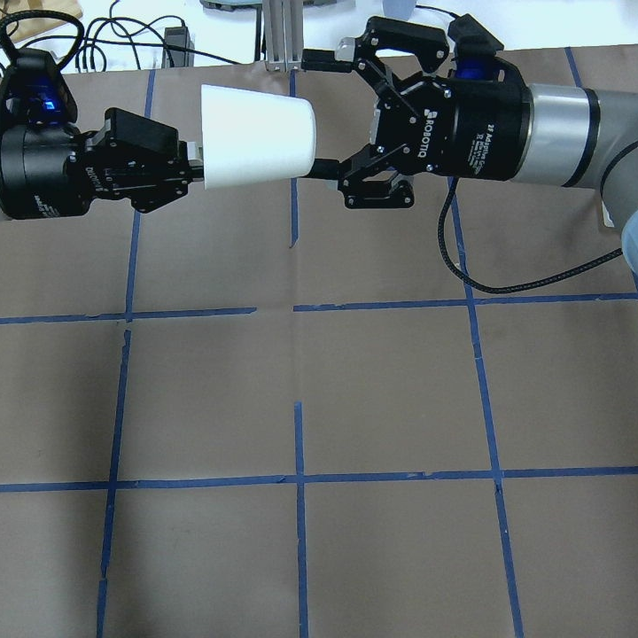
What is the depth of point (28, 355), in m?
0.875
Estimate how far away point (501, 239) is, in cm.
91.1
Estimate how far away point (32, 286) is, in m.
0.925
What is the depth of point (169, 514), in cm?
77.4
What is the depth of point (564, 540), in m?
0.740
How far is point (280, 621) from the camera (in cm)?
71.8
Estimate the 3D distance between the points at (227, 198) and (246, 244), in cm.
8.5
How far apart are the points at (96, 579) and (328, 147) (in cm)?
70.8
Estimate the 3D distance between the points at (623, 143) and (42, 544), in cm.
75.4
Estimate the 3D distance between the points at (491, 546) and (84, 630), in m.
0.491
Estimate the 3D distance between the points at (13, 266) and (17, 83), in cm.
49.8
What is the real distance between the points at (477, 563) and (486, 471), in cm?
10.9
